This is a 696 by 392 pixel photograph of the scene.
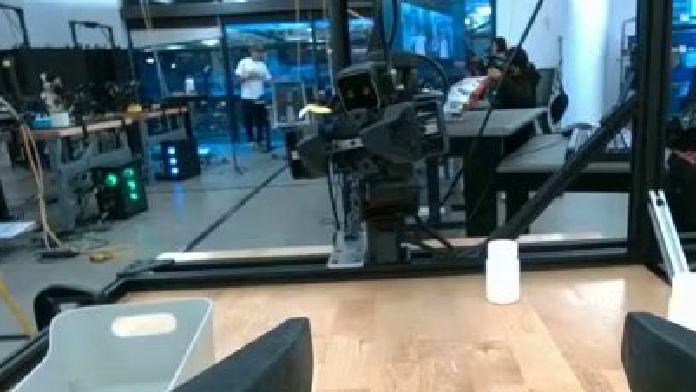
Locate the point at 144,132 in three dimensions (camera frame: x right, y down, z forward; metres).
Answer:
(-1.753, -0.543, 5.188)

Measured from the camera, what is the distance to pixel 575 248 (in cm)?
79.2

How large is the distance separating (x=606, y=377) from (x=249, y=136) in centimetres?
520.0

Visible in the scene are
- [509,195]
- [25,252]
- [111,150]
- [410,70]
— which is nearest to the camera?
[410,70]

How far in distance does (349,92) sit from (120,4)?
5.523 metres

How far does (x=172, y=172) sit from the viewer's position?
544.9cm

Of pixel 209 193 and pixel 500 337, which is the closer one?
pixel 500 337

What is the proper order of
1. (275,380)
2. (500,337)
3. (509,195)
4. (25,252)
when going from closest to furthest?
1. (275,380)
2. (500,337)
3. (509,195)
4. (25,252)

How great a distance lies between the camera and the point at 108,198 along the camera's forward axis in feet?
15.672

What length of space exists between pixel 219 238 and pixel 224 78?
2137mm

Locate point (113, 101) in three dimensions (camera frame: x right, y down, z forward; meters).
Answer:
(-1.987, -0.800, 5.132)

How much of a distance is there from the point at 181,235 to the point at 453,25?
2.796 metres

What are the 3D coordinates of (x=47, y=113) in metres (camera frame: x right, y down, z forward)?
(-2.216, -0.603, 4.498)

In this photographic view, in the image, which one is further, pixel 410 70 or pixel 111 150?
pixel 111 150

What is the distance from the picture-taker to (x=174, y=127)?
5.529 meters

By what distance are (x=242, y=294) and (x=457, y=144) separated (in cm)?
68.7

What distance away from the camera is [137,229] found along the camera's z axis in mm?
4259

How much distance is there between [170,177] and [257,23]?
163.5 centimetres

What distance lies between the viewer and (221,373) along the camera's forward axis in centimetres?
8.1

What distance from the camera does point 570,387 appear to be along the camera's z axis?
46.3 cm

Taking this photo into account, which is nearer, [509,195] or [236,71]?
[509,195]

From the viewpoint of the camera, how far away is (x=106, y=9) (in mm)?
5475

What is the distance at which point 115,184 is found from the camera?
15.694 feet
